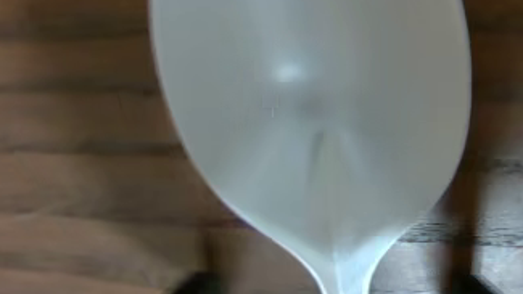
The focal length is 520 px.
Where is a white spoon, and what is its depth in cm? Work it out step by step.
Position in the image: (311, 24)
Edges: (172, 114), (467, 114)
Size in pixels = 467 − 172 = 295 px
Physical size ≈ 3.9 cm
Depth = focal length × physical size ÷ size in pixels = 520 × 3.9 ÷ 295 = 6.9 cm
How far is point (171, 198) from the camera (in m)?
0.088
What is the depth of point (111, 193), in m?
0.088
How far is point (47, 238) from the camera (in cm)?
9.4
